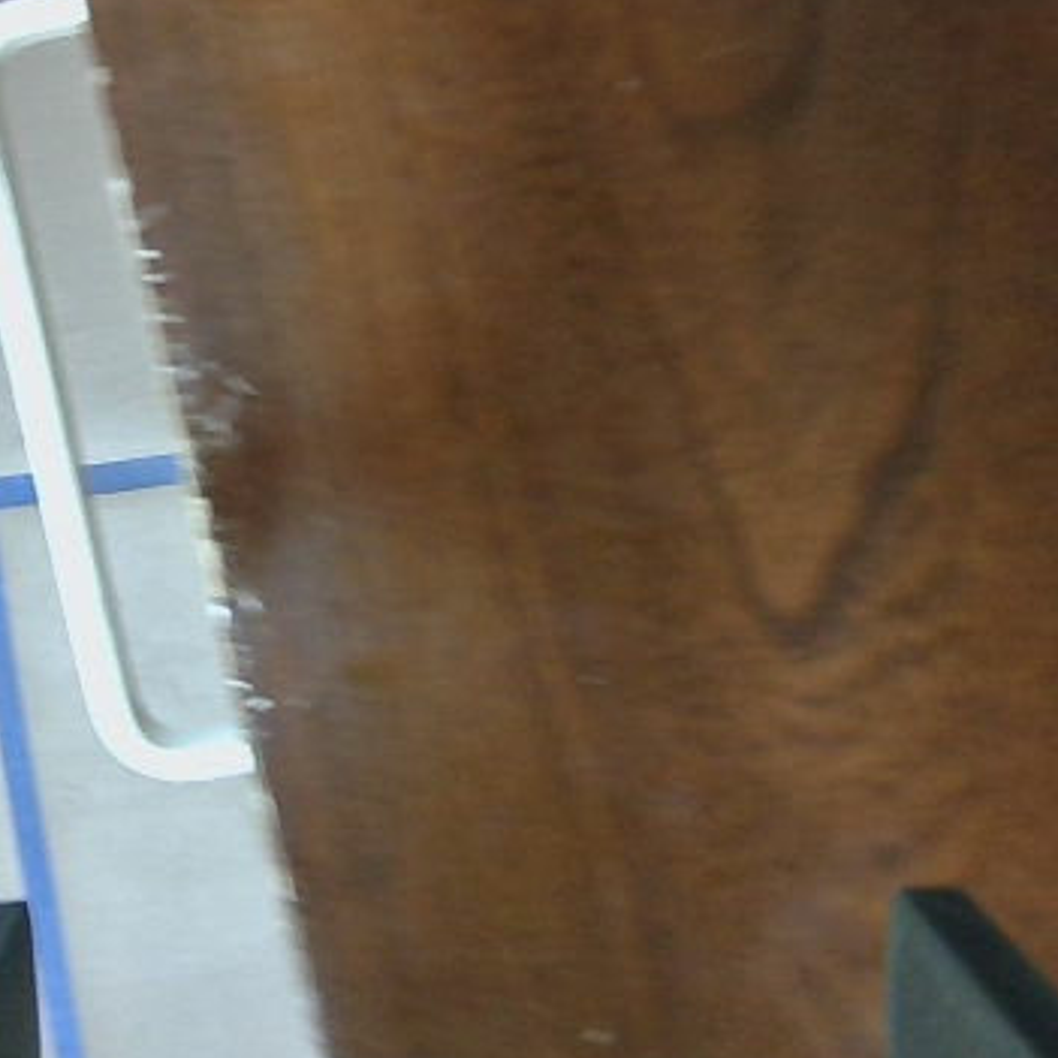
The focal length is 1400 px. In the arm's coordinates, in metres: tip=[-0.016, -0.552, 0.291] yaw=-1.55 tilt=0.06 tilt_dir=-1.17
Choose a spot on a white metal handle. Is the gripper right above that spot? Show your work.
White metal handle: pixel (125, 721)
Spot straight below the gripper: (390, 708)
Gap right in the picture ~ -0.070 m
Gap up in the picture ~ -0.066 m
Picture right, in the arm's axes = (cos(yaw), sin(yaw)) = (cos(-1.55), sin(-1.55)) = (0.021, -1.000)
Picture up, in the arm's axes = (-sin(yaw), cos(yaw)) = (1.000, 0.021)
Move = gap right * picture right + gap up * picture up = -0.070 * (0.021, -1.000) + (-0.066) * (1.000, 0.021) = (-0.067, 0.069) m
Target = tip + move = (-0.016, -0.552) + (-0.067, 0.069) = (-0.083, -0.483) m
Distance to move = sqrt((-0.067)**2 + 0.069**2) = 0.096 m
Lined up (within 0.02 m)? 0.096 >= 0.02, so no
